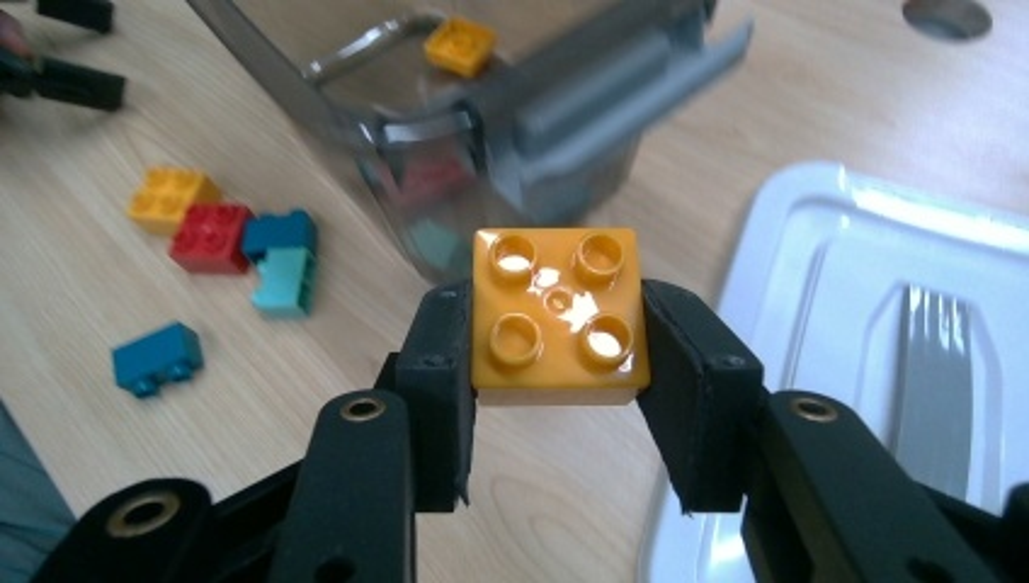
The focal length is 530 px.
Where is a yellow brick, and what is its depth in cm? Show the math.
Pixel: (175, 188)
Endpoints: (140, 228), (195, 173)
Size in pixels = sqrt((195 - 140)^2 + (228 - 173)^2) = 78 px
Real size: about 4.0 cm
Distance from the camera = focal length * real size / size in pixels = 530 * 4.0 / 78 = 27.2 cm
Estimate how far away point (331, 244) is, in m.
0.273
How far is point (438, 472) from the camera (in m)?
0.072
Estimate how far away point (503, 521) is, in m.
0.208
